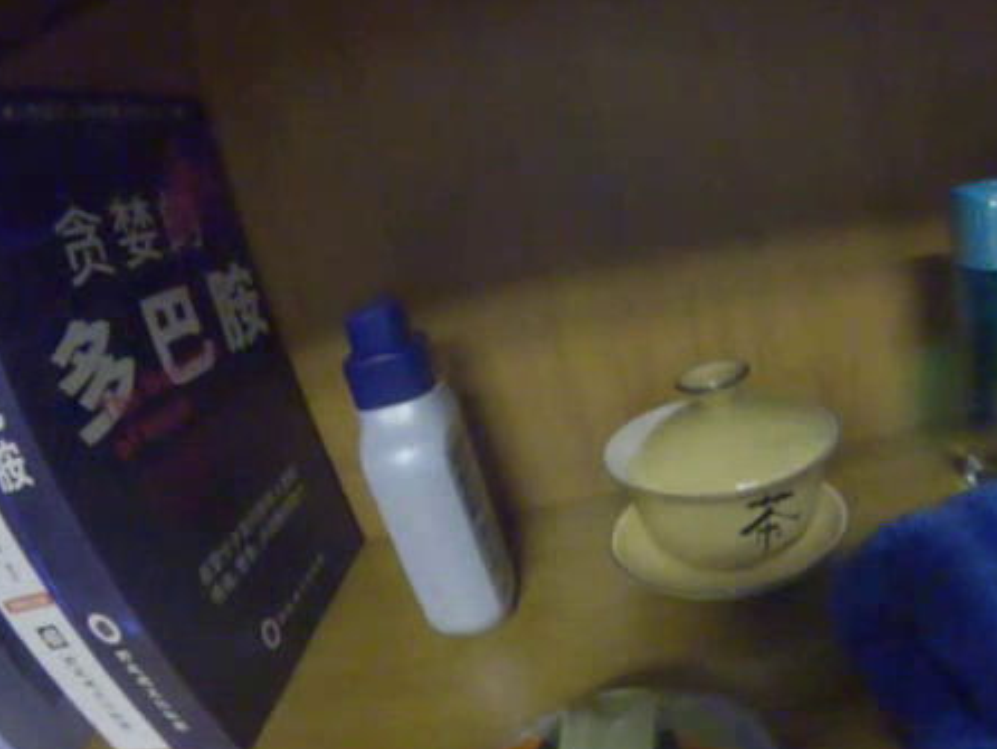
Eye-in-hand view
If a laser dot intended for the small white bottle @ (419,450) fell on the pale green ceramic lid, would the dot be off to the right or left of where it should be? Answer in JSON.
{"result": "right"}
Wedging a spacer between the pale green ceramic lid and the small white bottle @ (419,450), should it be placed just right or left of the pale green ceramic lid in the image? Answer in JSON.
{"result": "left"}
